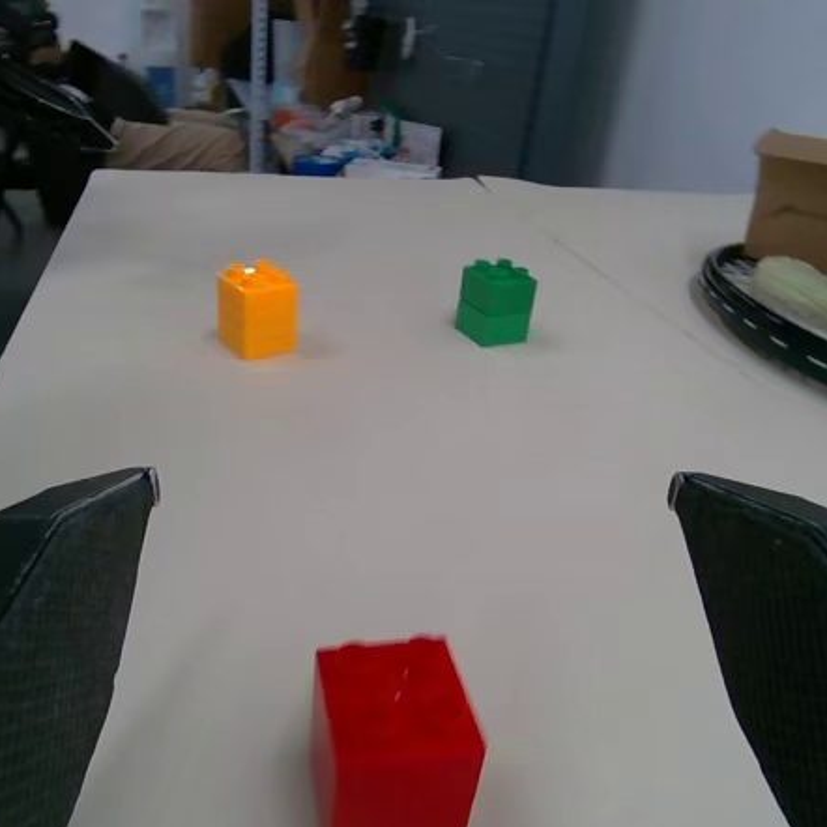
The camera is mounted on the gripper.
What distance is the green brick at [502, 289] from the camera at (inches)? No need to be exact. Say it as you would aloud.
Fifteen inches

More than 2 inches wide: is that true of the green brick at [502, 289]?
No

